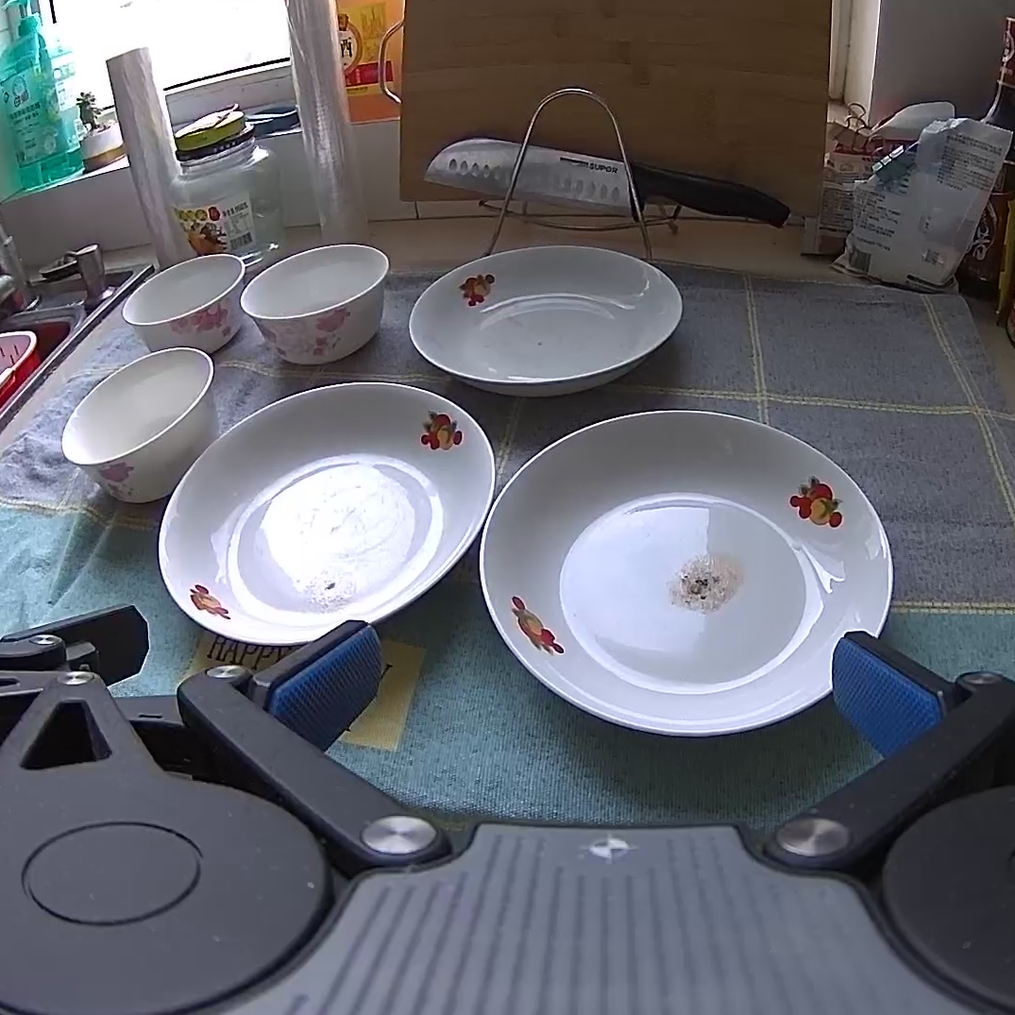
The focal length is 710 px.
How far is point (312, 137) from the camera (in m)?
0.545
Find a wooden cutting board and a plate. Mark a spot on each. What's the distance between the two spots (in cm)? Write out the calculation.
Wooden cutting board: at (698, 27), depth ~ 47.5 cm
Plate: at (677, 569), depth ~ 32.6 cm
Difference across the image ~ 39.8 cm
Depth difference = 47.5 - 32.6 = 14.9 cm
Straight-line distance = sqrt(difference across the image**2 + depth difference**2) = sqrt(39.8**2 + 14.9**2) = 42.5 cm
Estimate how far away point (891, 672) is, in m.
0.106
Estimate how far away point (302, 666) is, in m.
0.105
